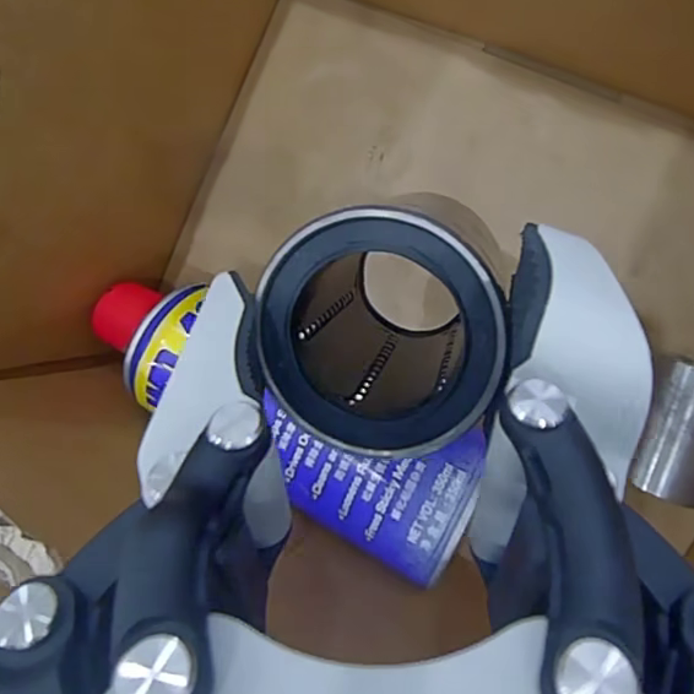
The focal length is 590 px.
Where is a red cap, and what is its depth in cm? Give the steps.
Location: (128, 315)
Opposite edges: (100, 341), (140, 284)
Size in the image = √((140 − 100)² + (341 − 284)²) = 70 px
Actual size ≈ 3.2 cm
Depth = focal length × actual size / size in the image = 590 × 3.2 / 70 = 27.0 cm
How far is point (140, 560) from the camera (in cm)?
7.1
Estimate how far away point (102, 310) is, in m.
0.272
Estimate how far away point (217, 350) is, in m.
0.104
